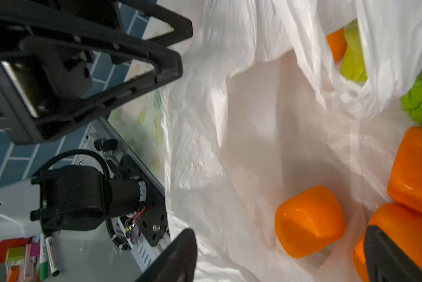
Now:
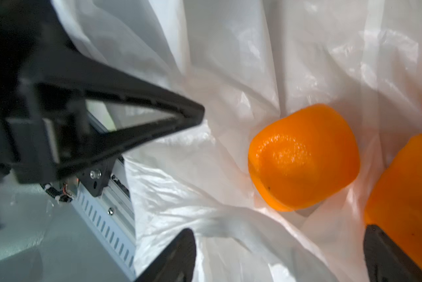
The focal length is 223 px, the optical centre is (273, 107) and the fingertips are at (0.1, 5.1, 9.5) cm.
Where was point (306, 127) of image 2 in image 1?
[310, 201]
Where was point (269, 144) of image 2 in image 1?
[288, 213]
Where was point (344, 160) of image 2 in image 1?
[335, 221]
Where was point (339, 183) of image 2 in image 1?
[333, 237]
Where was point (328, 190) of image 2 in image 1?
[326, 241]
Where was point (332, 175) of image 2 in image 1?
[328, 231]
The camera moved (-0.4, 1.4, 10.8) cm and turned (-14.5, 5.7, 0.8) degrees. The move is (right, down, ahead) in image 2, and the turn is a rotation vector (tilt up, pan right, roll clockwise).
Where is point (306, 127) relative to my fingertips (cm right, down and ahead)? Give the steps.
Match in image 1: (310, 201)
Lens distortion: small, but non-square pixels can throw off triangulation
Depth ≈ 13.7 cm
Right of the camera = (x − centre x) × depth / focal length = (306 − 273) × 13.7 / 223 = 2.0 cm
Down from the camera = (y − centre y) × depth / focal length = (127 − 107) × 13.7 / 223 = 1.2 cm
Offset = (right, down, depth) − fingertips = (2.0, 1.2, 13.7) − (0.1, 5.1, 9.5) = (1.9, -3.9, 4.2) cm
Between the fingers? no
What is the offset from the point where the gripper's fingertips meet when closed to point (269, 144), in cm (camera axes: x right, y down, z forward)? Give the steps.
Match in image 1: (288, 213)
Lens distortion: small
Corrected for the turn = (288, 213) rotated by (14.5, -5.7, -0.8) degrees = (266, 150)
Disparity in y = 150 − 144 = 6 px, too small to triangulate
Depth ≈ 14.1 cm
Right of the camera = (x − centre x) × depth / focal length = (269 − 273) × 14.1 / 223 = -0.3 cm
Down from the camera = (y − centre y) × depth / focal length = (144 − 107) × 14.1 / 223 = 2.3 cm
Offset = (right, down, depth) − fingertips = (-0.3, 2.3, 14.1) − (0.1, 5.1, 9.5) = (-0.4, -2.8, 4.6) cm
Between the fingers? no
